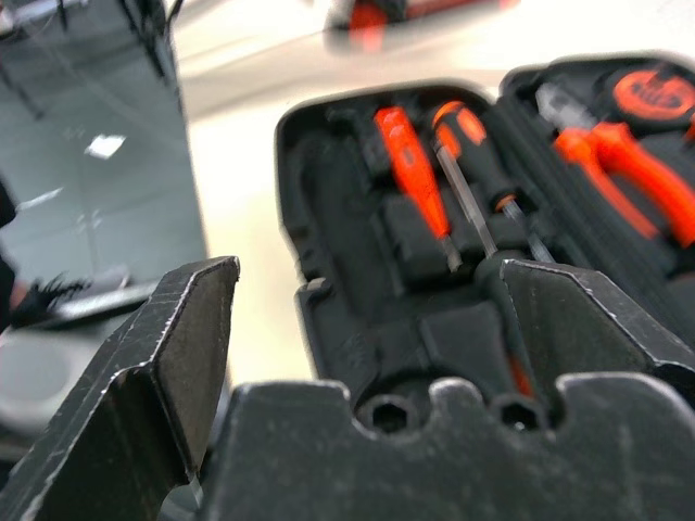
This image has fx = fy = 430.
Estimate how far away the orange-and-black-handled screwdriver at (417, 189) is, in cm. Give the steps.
Actual size ≈ 1.8 cm
Endpoints: (407, 194), (435, 182)
Size in the image = √((435 - 407)² + (194 - 182)²) = 30 px
Distance = focal length · actual size / size in the image = 430 · 1.8 / 30 = 25.8 cm
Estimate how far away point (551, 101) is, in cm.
27.7
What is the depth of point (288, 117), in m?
0.265
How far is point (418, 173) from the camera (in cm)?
24.2
